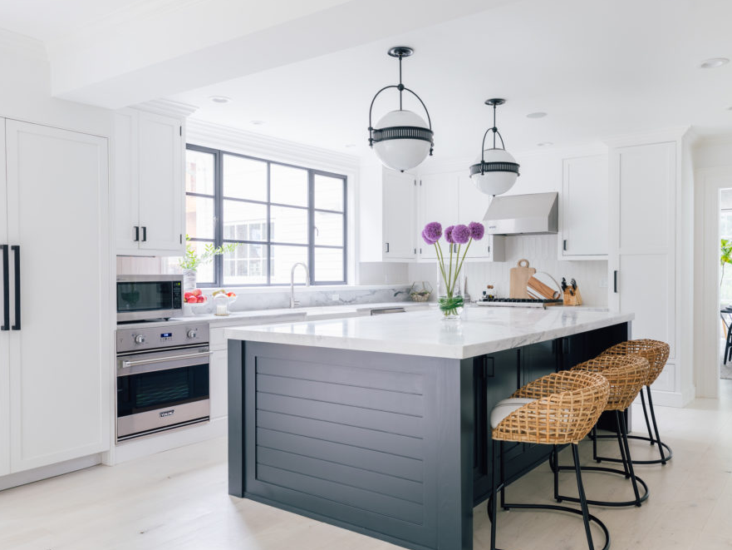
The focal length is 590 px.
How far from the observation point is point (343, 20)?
2.46 m

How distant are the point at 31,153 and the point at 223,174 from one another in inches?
83.1

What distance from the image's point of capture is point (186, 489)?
3.25m

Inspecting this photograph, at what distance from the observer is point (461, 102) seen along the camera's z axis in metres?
4.44

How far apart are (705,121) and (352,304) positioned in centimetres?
380

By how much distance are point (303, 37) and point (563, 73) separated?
76.5 inches

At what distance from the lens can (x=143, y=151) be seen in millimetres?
4078

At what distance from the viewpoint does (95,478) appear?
11.5 feet

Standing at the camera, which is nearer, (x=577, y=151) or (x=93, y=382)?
(x=93, y=382)

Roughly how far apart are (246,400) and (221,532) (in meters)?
0.66

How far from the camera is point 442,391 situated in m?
2.36

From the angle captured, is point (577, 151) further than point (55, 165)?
Yes

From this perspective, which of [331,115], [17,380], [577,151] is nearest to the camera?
[17,380]

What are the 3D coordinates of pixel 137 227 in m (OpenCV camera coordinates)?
(-1.53, -0.32, 4.01)

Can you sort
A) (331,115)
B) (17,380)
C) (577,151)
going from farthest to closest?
(577,151) → (331,115) → (17,380)

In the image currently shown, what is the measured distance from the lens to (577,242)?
19.4 feet

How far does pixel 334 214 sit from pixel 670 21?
4104 mm

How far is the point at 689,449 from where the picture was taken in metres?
3.85

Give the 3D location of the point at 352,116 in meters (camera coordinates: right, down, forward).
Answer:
(-0.11, -1.30, 4.84)

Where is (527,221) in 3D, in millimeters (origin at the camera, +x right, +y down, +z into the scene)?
(1634, -537, 5897)

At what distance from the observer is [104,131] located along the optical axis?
3.76 metres

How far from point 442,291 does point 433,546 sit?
171 inches
